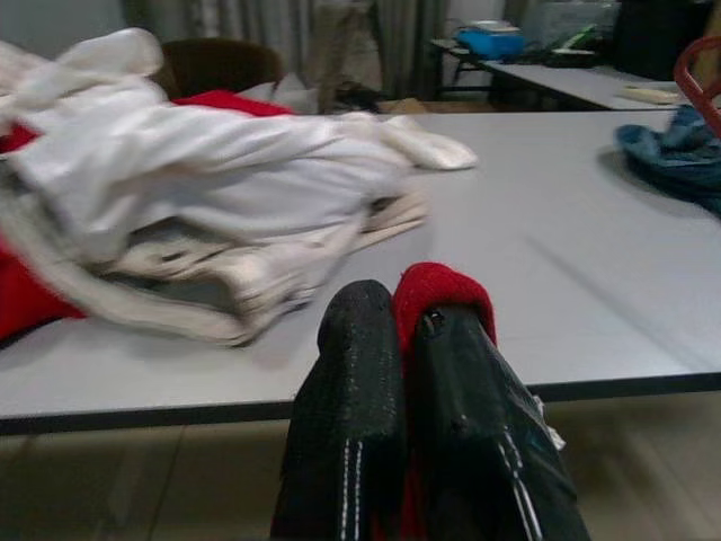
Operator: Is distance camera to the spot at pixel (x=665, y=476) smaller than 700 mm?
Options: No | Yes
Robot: No
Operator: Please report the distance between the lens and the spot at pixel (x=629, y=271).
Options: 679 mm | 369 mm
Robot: 369 mm
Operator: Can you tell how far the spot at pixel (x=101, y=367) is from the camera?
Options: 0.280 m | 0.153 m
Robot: 0.280 m
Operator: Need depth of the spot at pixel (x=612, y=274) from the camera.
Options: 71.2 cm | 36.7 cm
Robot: 36.7 cm
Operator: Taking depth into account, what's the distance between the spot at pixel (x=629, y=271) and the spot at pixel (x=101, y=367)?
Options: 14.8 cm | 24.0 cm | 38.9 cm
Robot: 38.9 cm
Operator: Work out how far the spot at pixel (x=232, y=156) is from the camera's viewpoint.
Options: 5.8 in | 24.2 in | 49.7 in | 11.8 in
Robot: 11.8 in
